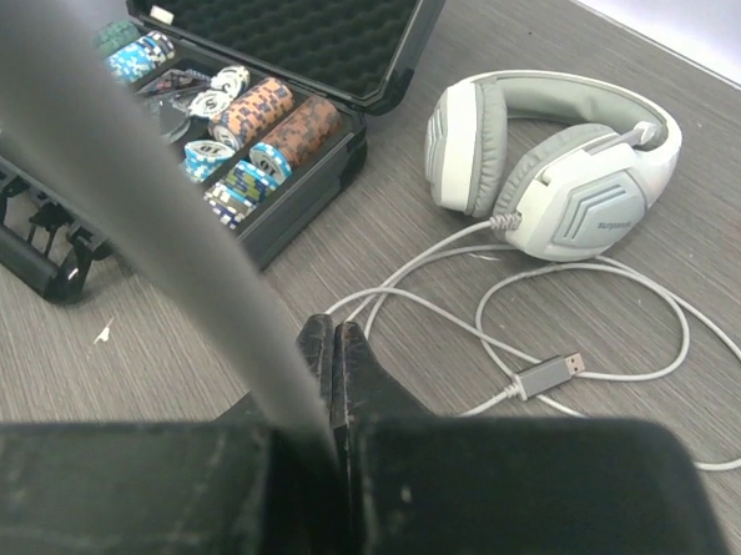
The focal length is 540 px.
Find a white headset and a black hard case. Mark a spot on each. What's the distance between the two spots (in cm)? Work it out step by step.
White headset: pixel (586, 180), depth ≈ 33.6 cm
Black hard case: pixel (322, 23), depth ≈ 49.5 cm
Offset across the image ≈ 24.2 cm
Depth offset = 49.5 - 33.6 = 15.9 cm
Total distance = √(offset across the image² + depth offset²) = √(24.2² + 15.9²) = 29.0 cm
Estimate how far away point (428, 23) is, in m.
0.455
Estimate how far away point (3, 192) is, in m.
0.444
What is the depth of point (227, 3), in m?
0.544
